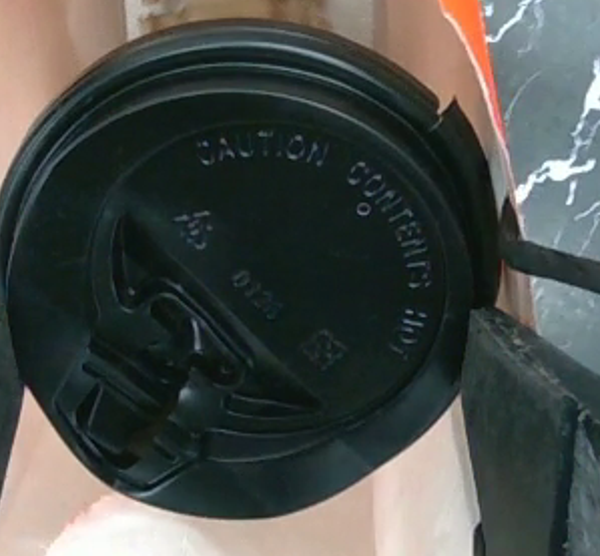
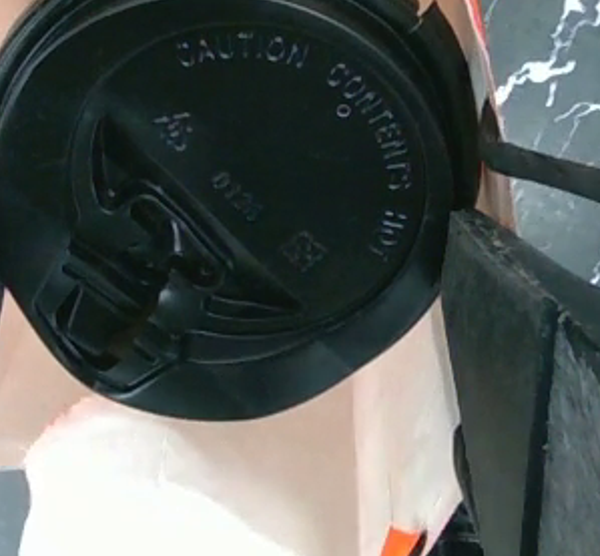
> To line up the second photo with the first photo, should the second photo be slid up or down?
Down.
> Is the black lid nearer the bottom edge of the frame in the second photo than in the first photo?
No.
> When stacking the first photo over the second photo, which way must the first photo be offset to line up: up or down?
Up.
